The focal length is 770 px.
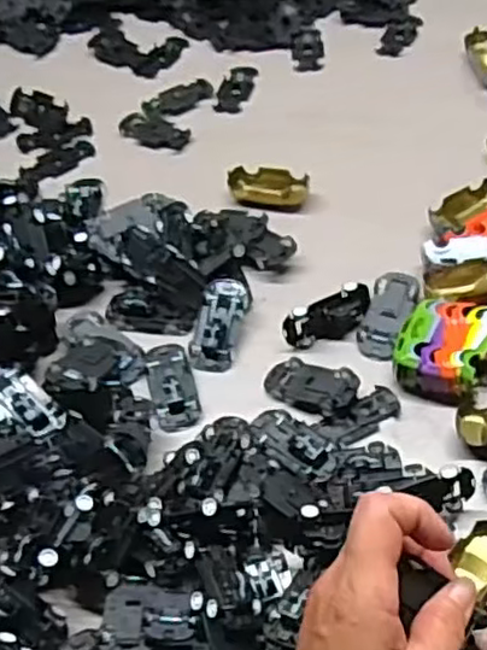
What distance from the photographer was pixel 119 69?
79.1cm

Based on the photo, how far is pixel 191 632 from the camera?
0.388 meters

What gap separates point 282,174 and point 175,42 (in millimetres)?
244

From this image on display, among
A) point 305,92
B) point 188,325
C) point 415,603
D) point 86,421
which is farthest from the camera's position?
point 305,92

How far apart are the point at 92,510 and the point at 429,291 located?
0.886 feet

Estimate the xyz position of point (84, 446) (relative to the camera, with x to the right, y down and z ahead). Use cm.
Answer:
(-9.6, 7.5, 47.6)

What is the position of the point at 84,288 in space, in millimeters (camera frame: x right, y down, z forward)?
(-114, -24, 590)

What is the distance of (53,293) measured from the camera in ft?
1.838

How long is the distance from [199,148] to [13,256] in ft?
0.679

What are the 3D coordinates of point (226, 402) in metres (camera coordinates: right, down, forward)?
(-0.011, 0.052, 0.514)

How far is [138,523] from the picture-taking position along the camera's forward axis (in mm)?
429

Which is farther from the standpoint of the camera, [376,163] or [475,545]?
[376,163]

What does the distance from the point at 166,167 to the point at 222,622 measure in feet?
1.375

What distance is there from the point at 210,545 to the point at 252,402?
0.393 feet

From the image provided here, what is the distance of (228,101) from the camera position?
73.6 cm

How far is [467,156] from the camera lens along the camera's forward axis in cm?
64.4

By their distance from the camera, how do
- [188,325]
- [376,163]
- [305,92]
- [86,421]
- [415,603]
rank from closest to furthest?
1. [415,603]
2. [86,421]
3. [188,325]
4. [376,163]
5. [305,92]

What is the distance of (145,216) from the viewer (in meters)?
0.618

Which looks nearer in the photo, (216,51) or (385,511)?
(385,511)

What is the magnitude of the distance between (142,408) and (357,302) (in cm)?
15.9

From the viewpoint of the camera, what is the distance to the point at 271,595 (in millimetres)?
403

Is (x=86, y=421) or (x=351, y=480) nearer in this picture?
(x=351, y=480)

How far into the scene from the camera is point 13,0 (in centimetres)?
87.3
